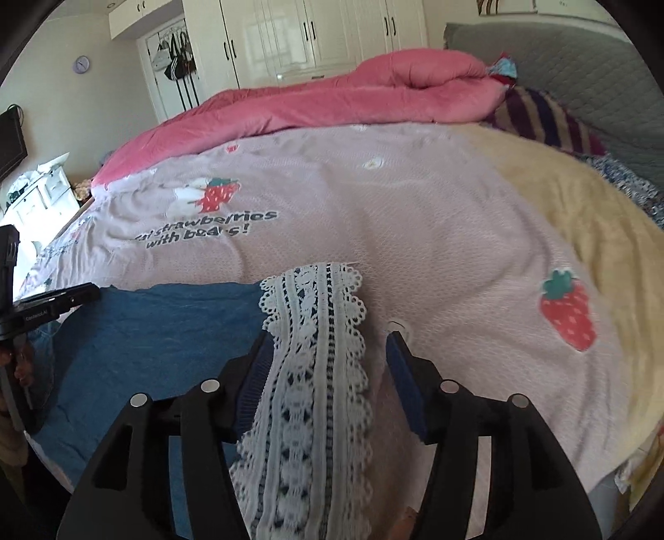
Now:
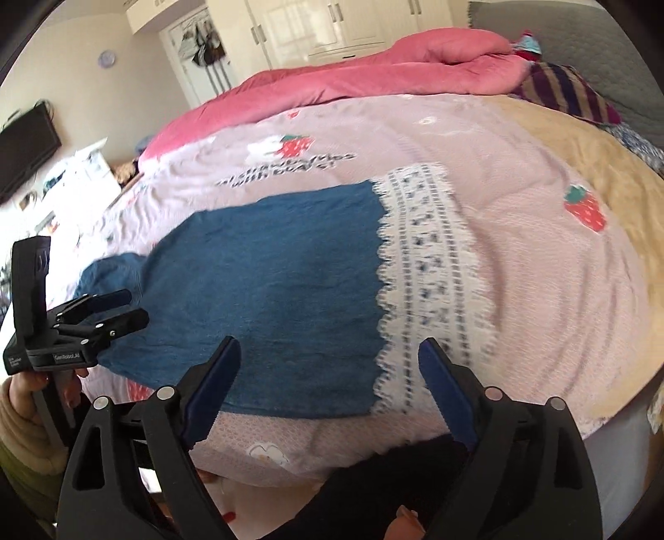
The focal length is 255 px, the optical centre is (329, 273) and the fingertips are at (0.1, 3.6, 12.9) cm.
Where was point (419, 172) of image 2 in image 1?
[317, 282]
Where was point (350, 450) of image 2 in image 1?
out of view
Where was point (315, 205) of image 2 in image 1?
[196, 309]
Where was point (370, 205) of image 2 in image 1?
[254, 327]
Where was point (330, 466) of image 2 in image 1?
out of view
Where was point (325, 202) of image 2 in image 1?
[206, 307]
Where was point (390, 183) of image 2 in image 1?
[282, 296]
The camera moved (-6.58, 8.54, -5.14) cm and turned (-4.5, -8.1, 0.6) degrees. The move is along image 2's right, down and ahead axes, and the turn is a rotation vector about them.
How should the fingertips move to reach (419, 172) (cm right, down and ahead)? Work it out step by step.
Same point in image 1: (317, 282)
Lens distortion: too large to triangulate
Estimated depth ≈ 21.3 cm
Right of the camera ≈ 8.4 cm
Down from the camera ≈ -9.4 cm
Offset = (right, down, depth) − fingertips = (8.4, -9.4, 21.3) − (0.1, 3.6, 12.9) = (8.3, -13.0, 8.4) cm
Between the fingers? no
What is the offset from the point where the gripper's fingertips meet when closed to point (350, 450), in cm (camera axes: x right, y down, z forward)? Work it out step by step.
Same point in image 1: out of view, so can't triangulate
Estimated depth ≈ 13.5 cm
Right of the camera ≈ 1.3 cm
Down from the camera ≈ 11.3 cm
Offset = (right, down, depth) − fingertips = (1.3, 11.3, 13.5) − (0.1, 3.6, 12.9) = (1.2, 7.7, 0.6) cm
Between the fingers? no
